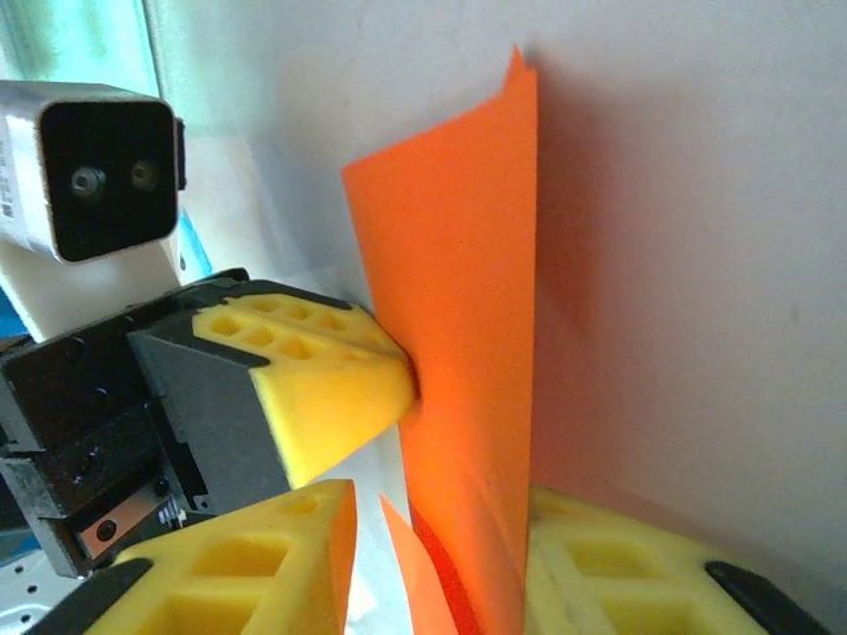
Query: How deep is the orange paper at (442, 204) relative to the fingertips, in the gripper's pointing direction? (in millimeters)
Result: 37 mm
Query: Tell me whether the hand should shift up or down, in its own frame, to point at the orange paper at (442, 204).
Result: up
